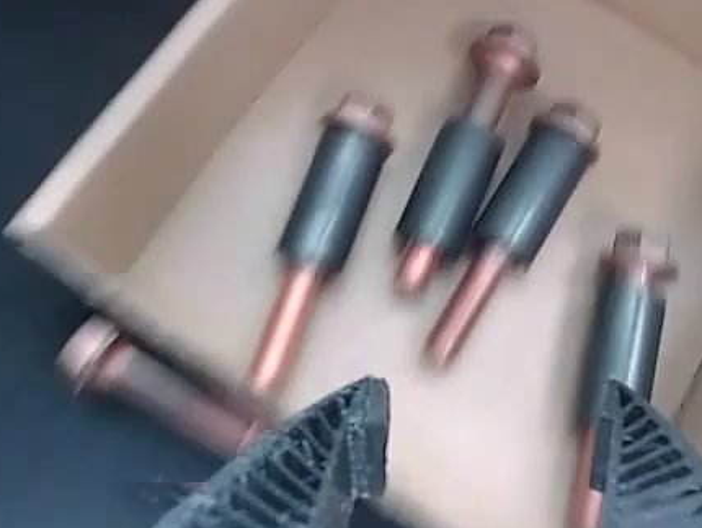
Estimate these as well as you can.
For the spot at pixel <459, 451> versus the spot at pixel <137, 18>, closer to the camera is the spot at pixel <459, 451>.
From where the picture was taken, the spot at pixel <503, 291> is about 20.3cm away.
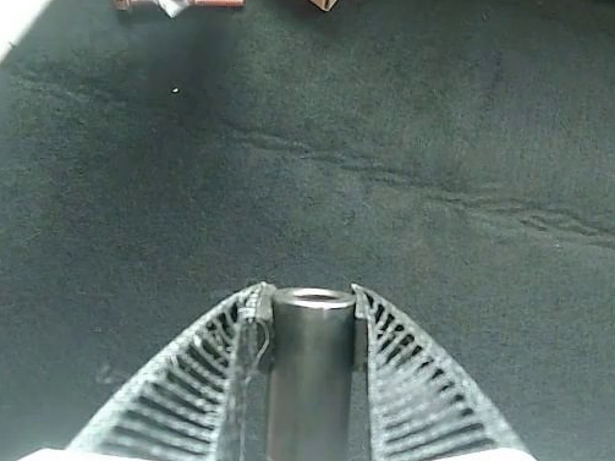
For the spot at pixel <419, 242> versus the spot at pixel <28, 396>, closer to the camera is the spot at pixel <28, 396>.
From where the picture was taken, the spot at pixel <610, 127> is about 37.7cm away.
